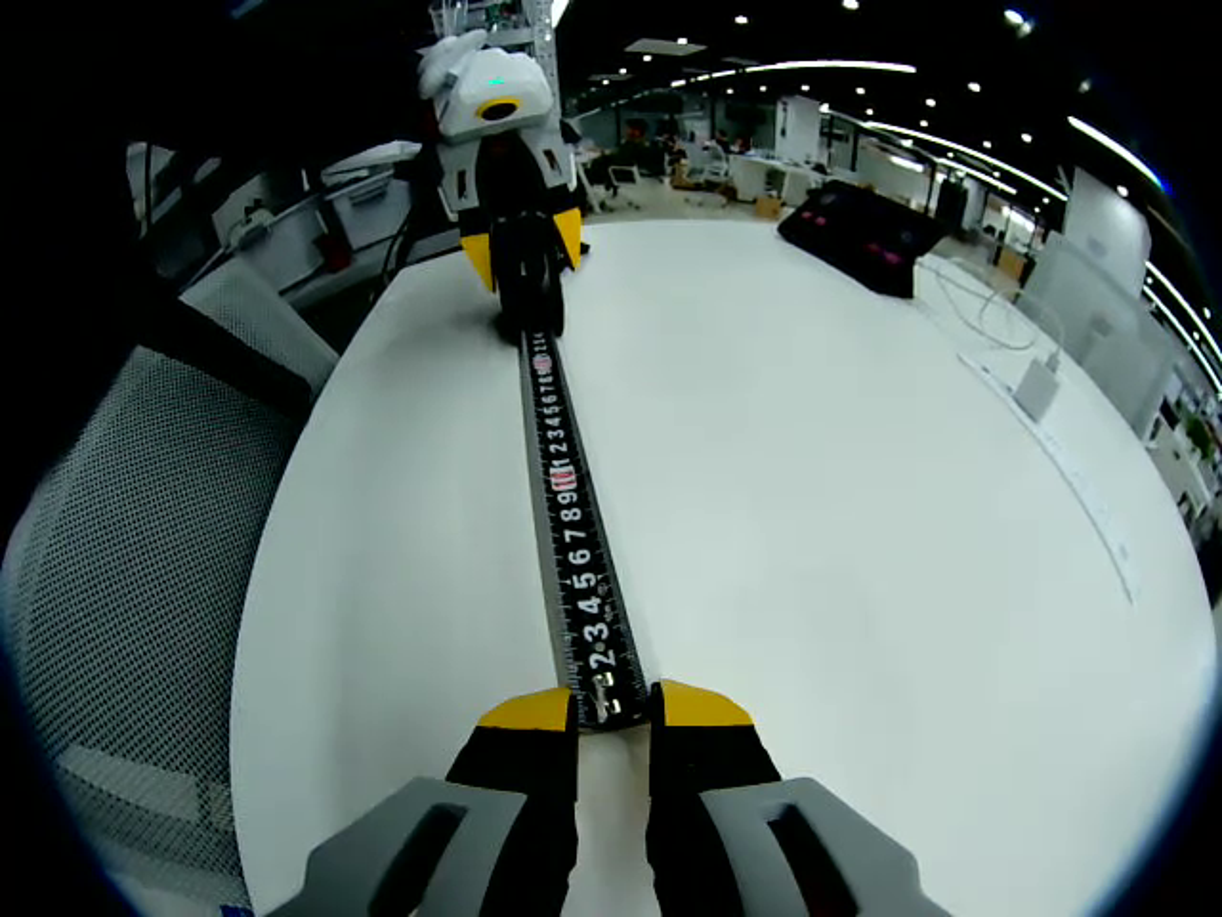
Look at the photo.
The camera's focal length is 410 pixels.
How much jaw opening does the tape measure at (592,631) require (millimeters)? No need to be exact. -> 25
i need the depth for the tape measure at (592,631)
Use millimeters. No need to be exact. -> 130
